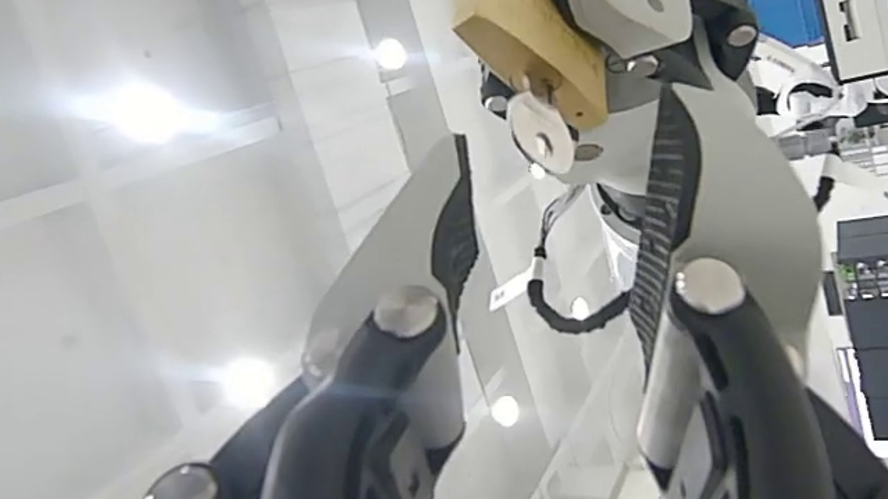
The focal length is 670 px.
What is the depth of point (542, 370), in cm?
536.3
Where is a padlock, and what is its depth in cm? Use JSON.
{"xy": [520, 17], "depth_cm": 14.1}
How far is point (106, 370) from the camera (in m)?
3.007
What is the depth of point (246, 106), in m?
3.719
